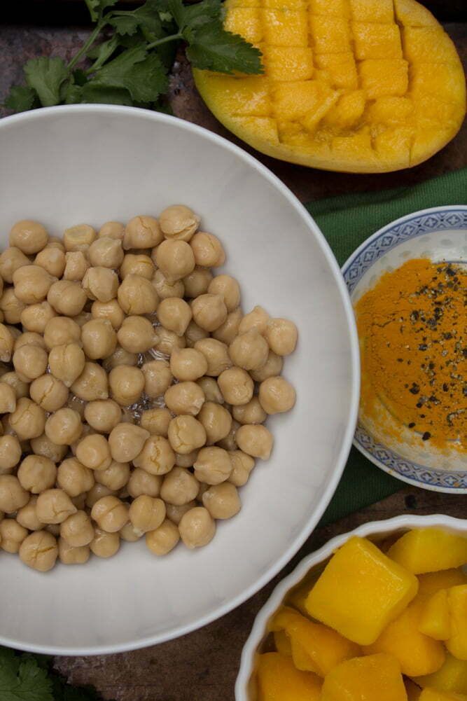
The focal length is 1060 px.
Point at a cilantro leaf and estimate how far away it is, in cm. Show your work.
Pixel: (221, 50)
Endpoints: (185, 36), (262, 66)
Size in the image = √((262 − 185)² + (66 − 36)²) = 83 px
True size ≈ 3.0 cm
Distance = focal length × true size / size in the image = 1060 × 3.0 / 83 = 38.3 cm
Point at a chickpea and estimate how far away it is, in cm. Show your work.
Pixel: (66, 363)
Endpoints: (66, 343), (66, 386)
Size in the image = 386 − 343 = 43 px
True size ≈ 1.4 cm
Distance = focal length × true size / size in the image = 1060 × 1.4 / 43 = 34.5 cm
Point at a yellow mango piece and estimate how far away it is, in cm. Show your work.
Pixel: (360, 591)
Endpoints: (317, 619), (400, 566)
Size in the image = √((400 − 317)² + (619 − 566)²) = 98 px
True size ≈ 3.1 cm
Distance = focal length × true size / size in the image = 1060 × 3.1 / 98 = 33.5 cm
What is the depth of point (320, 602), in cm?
34.1
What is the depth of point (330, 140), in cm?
39.5
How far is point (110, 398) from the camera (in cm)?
35.5
